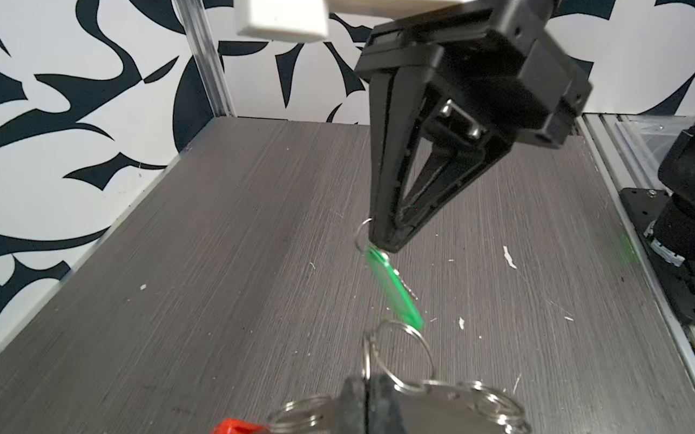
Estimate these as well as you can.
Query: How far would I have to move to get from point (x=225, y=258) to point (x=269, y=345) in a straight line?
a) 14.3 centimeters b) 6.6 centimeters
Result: a
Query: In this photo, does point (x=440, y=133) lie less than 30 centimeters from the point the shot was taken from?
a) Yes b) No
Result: a
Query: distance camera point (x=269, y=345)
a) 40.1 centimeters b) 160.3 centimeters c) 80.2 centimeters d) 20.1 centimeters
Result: a
